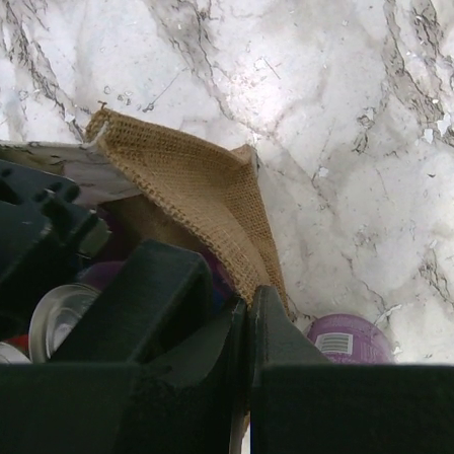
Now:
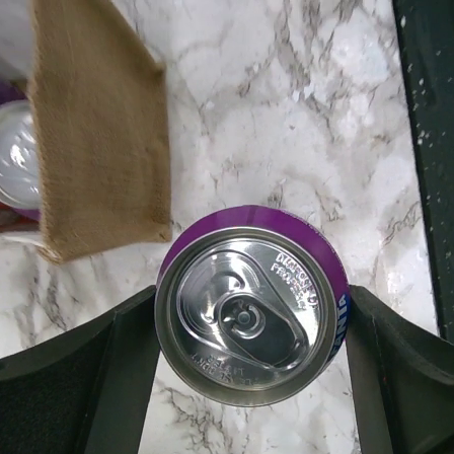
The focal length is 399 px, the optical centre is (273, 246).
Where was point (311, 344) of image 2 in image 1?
moved
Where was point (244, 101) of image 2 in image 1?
[364, 158]
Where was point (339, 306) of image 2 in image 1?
moved
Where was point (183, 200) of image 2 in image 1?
[316, 289]
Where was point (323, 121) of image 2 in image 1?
out of view
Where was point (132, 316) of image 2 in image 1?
on the gripper
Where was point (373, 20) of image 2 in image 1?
out of view
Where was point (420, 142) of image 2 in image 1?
out of view
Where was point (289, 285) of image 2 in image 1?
out of view
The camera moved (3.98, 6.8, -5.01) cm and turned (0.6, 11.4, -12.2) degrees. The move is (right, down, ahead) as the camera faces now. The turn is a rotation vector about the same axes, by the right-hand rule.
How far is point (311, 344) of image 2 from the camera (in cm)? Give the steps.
In image 1: it moved, so can't triangulate
Depth ≈ 11.4 cm
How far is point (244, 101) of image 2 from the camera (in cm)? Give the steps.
In image 1: (364, 158)
Lens distortion: small
With the camera's turn undone = (364, 158) rotated by (-0.6, -11.4, 12.2) degrees = (299, 177)
Shift in y = 177 − 101 = 76 px
Pixels from centre = 177 − 246 = -69 px
Depth = (focal length × move down − pixels from centre × move ahead) / shift = (399 × 6.8 − (-69) × (-5.01)) / 76 = (2713.2 − 345.69) / 76 = 2367.51 / 76 = 31.2 cm
